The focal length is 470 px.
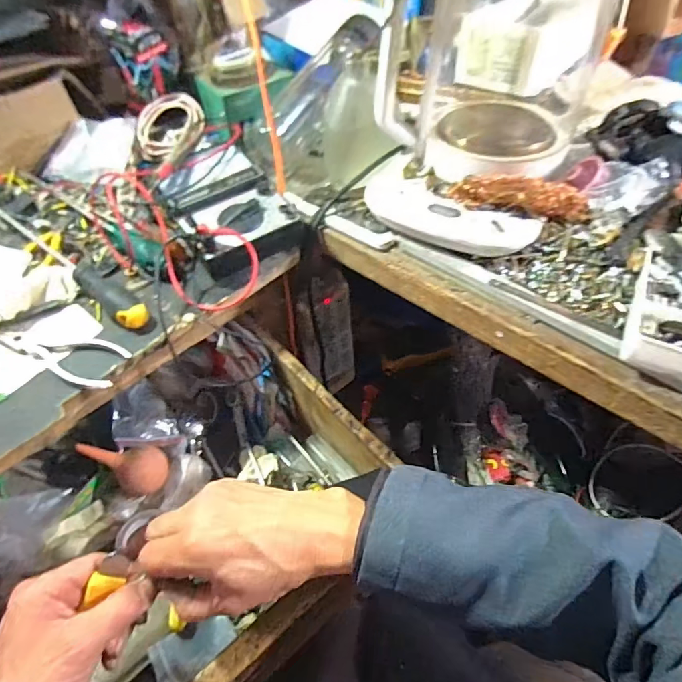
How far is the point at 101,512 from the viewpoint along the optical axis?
474mm

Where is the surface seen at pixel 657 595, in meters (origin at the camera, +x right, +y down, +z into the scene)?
(0.177, 0.144, 0.281)

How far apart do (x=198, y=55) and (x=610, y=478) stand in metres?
0.83

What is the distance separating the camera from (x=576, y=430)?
700 millimetres

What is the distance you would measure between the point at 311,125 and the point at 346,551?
49.0 cm

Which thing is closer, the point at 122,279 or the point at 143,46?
the point at 122,279

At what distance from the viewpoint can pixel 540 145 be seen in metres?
0.48

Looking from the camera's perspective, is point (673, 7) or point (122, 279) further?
point (673, 7)

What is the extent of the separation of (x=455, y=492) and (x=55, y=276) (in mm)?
420

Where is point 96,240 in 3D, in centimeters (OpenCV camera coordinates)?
(-27.5, -11.2, 50.9)

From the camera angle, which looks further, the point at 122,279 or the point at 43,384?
the point at 122,279

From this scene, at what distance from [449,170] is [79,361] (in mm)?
400

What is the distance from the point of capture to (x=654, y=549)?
299mm

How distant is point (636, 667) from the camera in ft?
0.93

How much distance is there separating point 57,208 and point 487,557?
1.885ft

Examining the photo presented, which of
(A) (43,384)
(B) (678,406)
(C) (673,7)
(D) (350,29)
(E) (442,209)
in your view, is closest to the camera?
(B) (678,406)

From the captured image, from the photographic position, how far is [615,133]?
18.89 inches

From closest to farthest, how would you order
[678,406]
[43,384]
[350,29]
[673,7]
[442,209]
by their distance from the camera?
[678,406], [43,384], [442,209], [350,29], [673,7]

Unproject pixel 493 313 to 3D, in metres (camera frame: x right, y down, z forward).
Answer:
(0.128, -0.023, 0.417)

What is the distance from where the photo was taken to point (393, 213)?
0.47 metres

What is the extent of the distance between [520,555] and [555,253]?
260 mm

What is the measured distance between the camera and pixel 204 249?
0.45m

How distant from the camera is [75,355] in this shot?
1.367ft
